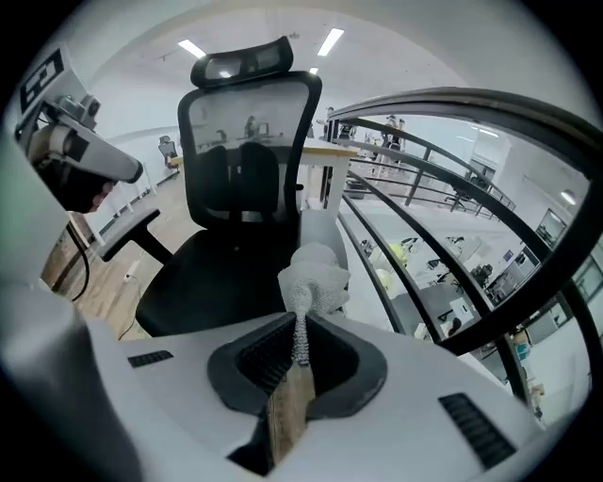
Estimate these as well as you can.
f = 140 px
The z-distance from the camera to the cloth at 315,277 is 12.5 centimetres.
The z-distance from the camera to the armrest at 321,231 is 26.9 centimetres.
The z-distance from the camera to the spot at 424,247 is 235.6 centimetres.
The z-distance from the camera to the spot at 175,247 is 107.5 centimetres.
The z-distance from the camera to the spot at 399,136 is 112.9 centimetres.
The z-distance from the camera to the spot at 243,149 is 38.6 centimetres.
